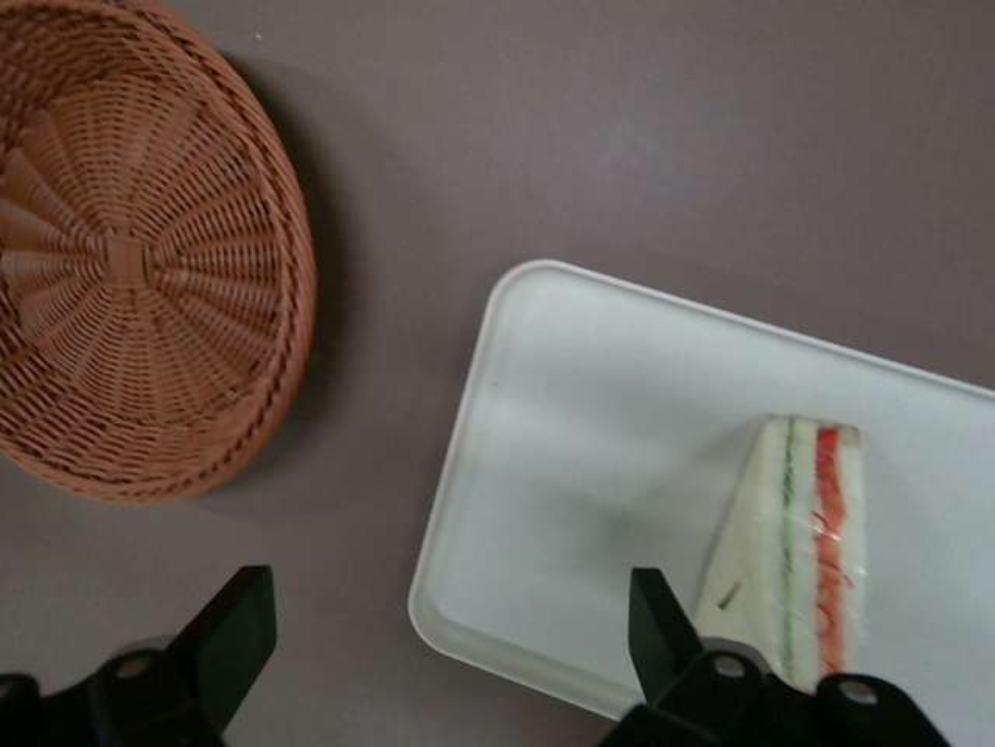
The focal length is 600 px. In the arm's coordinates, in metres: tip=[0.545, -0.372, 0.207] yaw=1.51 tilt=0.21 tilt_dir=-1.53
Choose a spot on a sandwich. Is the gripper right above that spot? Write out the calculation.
Sandwich: pixel (785, 545)
Where the gripper would land: (550, 406)
Gap right in the image: about 0.122 m
Gap up in the image: about -0.053 m
Image right, in the arm's axes = (cos(yaw), sin(yaw)) = (cos(1.51), sin(1.51)) = (0.061, 0.998)
Image up, in the arm's axes = (-sin(yaw), cos(yaw)) = (-0.998, 0.061)
Move = gap right * image right + gap up * image up = 0.122 * (0.061, 0.998) + (-0.053) * (-0.998, 0.061) = (0.060, 0.119) m
Goal = tip + move = (0.545, -0.372) + (0.060, 0.119) = (0.605, -0.253) m
Length of the move = sqrt(0.060^2 + 0.119^2) = 0.133 m
Lined up (within 0.02 m)? 0.133 >= 0.02, so no
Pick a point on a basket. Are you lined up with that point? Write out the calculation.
Basket: pixel (134, 265)
Where the gripper would land: (550, 406)
Gap right in the image: about -0.263 m
Gap up in the image: about 0.086 m
Image right, in the arm's axes = (cos(yaw), sin(yaw)) = (cos(1.51), sin(1.51)) = (0.061, 0.998)
Image up, in the arm's axes = (-sin(yaw), cos(yaw)) = (-0.998, 0.061)
Move = gap right * image right + gap up * image up = -0.263 * (0.061, 0.998) + 0.086 * (-0.998, 0.061) = (-0.102, -0.257) m
Goal = tip + move = (0.545, -0.372) + (-0.102, -0.257) = (0.443, -0.629) m
Length of the move = sqrt((-0.102)^2 + (-0.257)^2) = 0.277 m
Lined up (within 0.02 m)? 0.277 >= 0.02, so no
